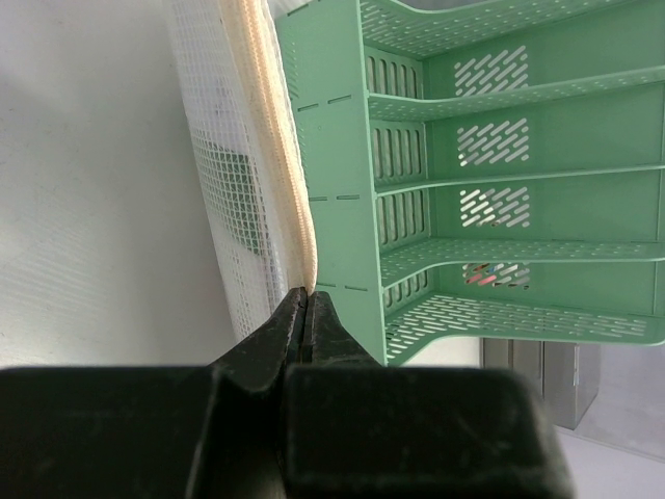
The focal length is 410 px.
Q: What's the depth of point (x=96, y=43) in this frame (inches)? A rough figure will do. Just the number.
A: 10
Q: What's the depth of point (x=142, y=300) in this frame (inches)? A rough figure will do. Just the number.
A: 11
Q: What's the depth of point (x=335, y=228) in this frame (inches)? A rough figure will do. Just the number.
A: 14
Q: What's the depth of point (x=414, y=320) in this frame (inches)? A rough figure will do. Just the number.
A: 19
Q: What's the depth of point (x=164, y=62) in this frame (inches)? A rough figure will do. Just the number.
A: 11
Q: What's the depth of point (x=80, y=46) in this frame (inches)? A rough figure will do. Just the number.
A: 10
